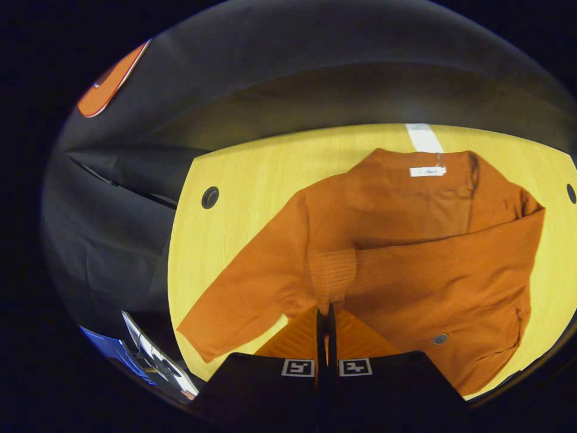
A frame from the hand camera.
[INFO] camera range to the point at x=393, y=150: 26.9 centimetres
[INFO] the point at x=280, y=203 camera distance: 33.5 centimetres
[INFO] 3D distance between the point at x=368, y=357 and the point at x=302, y=92: 32.0 centimetres
[INFO] the point at x=368, y=357 z-depth: 6.2 centimetres
[INFO] measured depth of the point at x=343, y=158: 30.6 centimetres
[INFO] camera range to the point at x=302, y=92: 22.2 centimetres
[INFO] depth of the point at x=333, y=77: 18.1 centimetres
[INFO] the point at x=425, y=240 distance from lens: 20.4 centimetres
